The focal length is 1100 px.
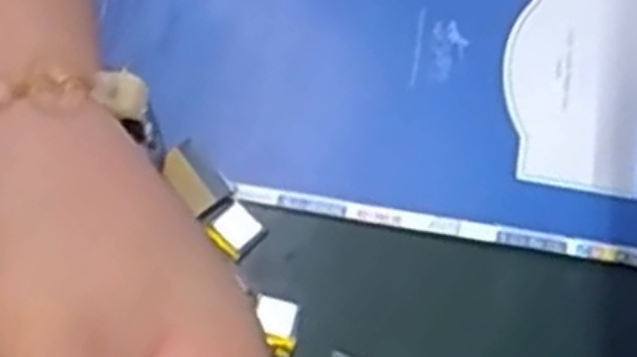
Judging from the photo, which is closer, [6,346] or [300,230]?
[6,346]

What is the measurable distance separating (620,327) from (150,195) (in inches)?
6.38

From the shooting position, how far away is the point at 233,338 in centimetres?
25.4

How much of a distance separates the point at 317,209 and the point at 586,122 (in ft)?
0.298

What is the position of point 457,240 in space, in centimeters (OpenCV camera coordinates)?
(4.3, 1.9, 34.6)

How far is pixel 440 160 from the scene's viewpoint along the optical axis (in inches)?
13.78

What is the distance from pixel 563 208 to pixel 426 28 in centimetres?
7.2

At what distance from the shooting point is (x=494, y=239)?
347 mm

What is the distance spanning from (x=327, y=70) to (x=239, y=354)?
0.438 ft

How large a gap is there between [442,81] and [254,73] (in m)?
0.061

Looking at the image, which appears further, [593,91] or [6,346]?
[593,91]

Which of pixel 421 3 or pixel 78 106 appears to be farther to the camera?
pixel 421 3

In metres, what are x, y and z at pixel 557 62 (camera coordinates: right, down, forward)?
(0.077, -0.037, 0.369)

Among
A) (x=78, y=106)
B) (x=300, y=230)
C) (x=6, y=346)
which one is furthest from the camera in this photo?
(x=300, y=230)

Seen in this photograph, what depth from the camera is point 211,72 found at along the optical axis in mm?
358

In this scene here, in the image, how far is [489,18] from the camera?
0.371 m

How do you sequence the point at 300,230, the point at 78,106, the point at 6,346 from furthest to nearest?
the point at 300,230 → the point at 78,106 → the point at 6,346

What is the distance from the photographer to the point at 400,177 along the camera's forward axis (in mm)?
347

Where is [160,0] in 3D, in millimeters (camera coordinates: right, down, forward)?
(-52, -59, 365)

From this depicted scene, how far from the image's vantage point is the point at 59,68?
262 mm

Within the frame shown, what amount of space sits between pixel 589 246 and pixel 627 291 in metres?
0.018

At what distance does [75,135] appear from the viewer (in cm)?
25.7

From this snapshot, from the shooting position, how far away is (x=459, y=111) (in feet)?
1.178
